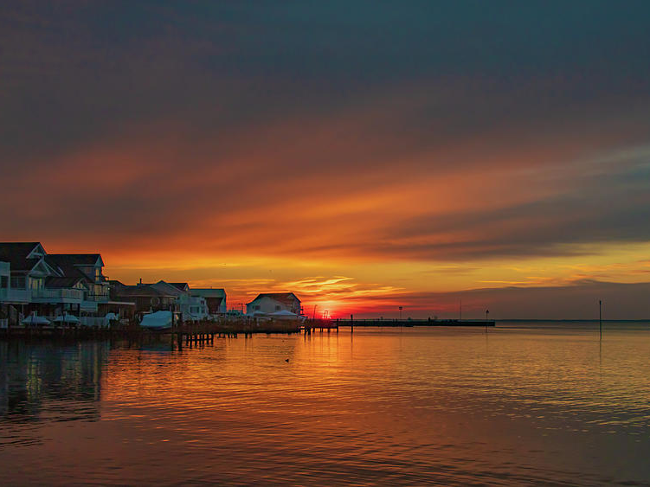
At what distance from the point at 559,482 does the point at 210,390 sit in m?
23.9

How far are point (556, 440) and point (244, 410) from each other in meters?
13.8

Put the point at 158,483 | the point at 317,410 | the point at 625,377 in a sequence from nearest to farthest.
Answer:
the point at 158,483, the point at 317,410, the point at 625,377

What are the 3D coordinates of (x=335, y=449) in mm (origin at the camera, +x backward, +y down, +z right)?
(-23984, 7092, 358)

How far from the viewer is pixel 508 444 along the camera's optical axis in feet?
83.8

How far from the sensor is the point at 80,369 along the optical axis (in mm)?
49863

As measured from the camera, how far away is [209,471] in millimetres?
20419

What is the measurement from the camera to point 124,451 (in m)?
23.0

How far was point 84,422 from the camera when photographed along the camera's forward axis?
91.3 feet

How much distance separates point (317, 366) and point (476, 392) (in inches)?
903

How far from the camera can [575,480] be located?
20457 millimetres

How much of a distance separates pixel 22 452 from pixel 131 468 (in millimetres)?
4156

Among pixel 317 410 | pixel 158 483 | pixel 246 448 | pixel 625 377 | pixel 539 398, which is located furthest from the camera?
pixel 625 377

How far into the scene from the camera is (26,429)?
85.1 feet

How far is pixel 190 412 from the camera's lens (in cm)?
3131

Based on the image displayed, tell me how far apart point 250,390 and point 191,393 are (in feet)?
12.3

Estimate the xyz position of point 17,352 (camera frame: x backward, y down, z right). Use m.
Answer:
(-64.42, 10.09, -28.41)

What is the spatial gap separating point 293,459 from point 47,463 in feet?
24.5

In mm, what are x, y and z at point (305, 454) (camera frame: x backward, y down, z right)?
(-22968, 6963, -656)

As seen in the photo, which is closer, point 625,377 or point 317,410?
point 317,410

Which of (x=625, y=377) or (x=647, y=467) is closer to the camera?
(x=647, y=467)

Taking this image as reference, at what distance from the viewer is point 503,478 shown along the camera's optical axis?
20.5 m

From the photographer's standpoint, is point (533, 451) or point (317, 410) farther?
point (317, 410)
